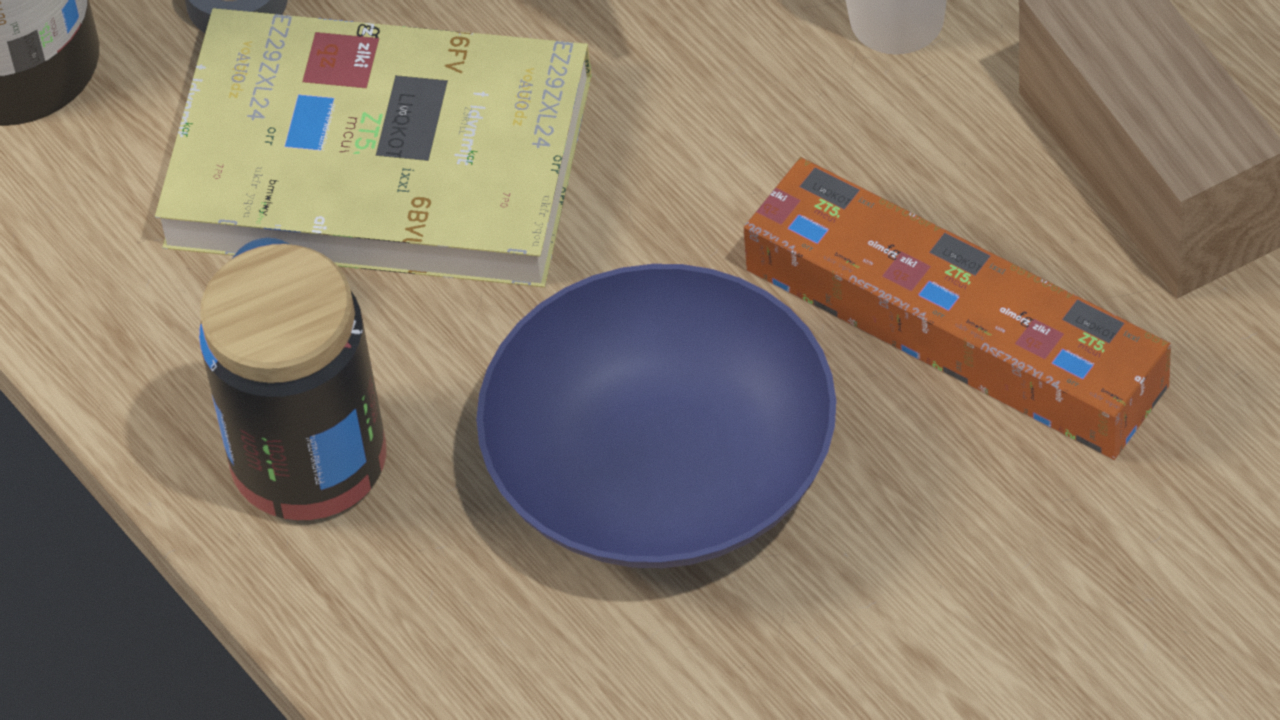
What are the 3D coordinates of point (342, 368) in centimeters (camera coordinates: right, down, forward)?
(-13.3, 0.4, 221.0)

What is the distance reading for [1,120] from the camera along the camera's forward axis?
2.434m

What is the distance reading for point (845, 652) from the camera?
7.331 ft

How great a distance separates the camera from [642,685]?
87.85 inches

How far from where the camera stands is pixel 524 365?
2.303 meters

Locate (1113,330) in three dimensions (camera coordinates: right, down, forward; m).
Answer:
(0.219, -0.014, 2.281)

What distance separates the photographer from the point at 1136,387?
226.2cm

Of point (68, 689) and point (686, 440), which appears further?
point (68, 689)

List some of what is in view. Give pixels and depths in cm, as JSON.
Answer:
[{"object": "box", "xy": [958, 307], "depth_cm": 229.4}, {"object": "jar", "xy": [292, 382], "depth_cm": 220.2}]

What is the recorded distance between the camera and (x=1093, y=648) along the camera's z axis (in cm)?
222.7

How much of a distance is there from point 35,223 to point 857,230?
0.405 metres

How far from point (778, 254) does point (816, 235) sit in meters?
0.021

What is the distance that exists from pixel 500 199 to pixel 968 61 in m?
0.247

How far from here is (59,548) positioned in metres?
3.080

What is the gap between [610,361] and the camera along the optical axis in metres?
2.322

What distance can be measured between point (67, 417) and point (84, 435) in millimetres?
14

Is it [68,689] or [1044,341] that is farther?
[68,689]

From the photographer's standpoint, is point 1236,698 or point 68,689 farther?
point 68,689
